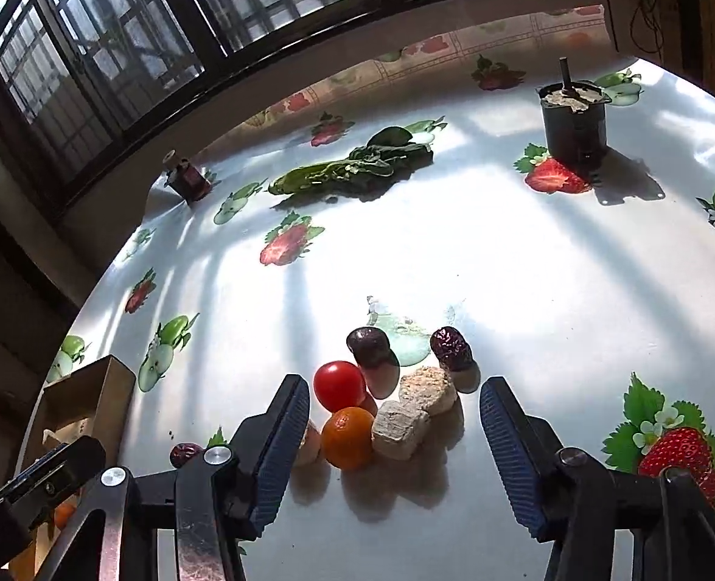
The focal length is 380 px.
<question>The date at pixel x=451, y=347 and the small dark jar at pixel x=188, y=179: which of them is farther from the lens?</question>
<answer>The small dark jar is farther.</answer>
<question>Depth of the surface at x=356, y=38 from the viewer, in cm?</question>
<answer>Close to 95.6 centimetres.</answer>
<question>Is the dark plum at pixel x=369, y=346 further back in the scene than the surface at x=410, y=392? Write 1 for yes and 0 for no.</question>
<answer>1</answer>
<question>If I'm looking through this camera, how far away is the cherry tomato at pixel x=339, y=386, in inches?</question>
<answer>7.8 inches, roughly.</answer>
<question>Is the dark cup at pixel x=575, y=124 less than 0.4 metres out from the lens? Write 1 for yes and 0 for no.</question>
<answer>1</answer>
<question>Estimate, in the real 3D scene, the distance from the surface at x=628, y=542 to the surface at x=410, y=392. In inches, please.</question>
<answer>Somewhere around 5.3 inches.</answer>
